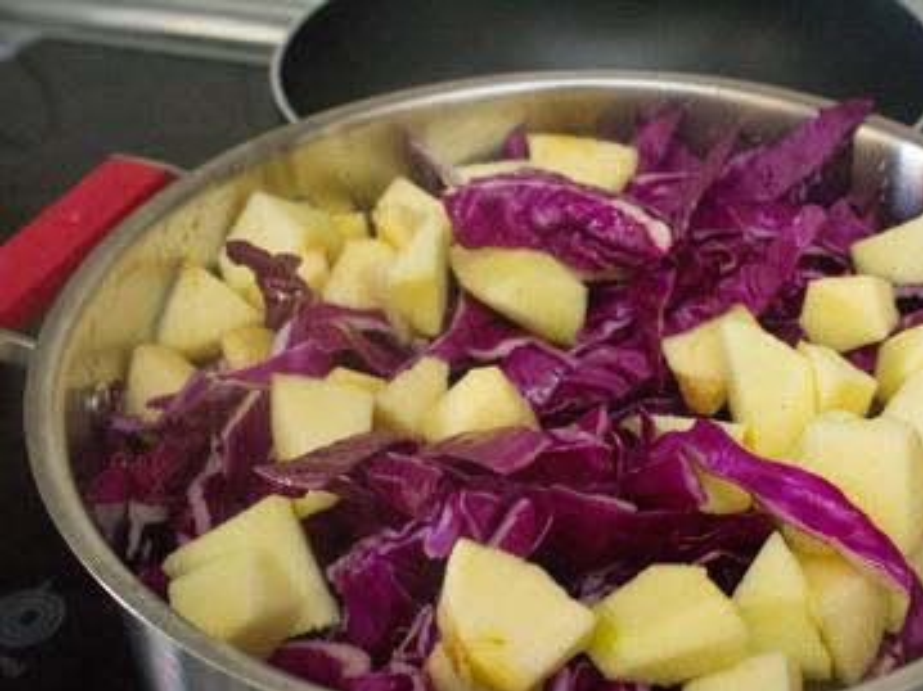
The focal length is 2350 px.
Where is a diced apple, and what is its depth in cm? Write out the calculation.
Pixel: (278, 545)
Edges: (209, 530), (335, 602)
Size in the image = √((335 − 209)² + (602 − 530)²) = 145 px
True size ≈ 3.3 cm
Distance from the camera = focal length × true size ÷ size in the image = 2350 × 3.3 ÷ 145 = 53.5 cm
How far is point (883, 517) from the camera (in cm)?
52.6
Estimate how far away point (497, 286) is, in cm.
58.9
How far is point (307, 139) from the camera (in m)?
0.629
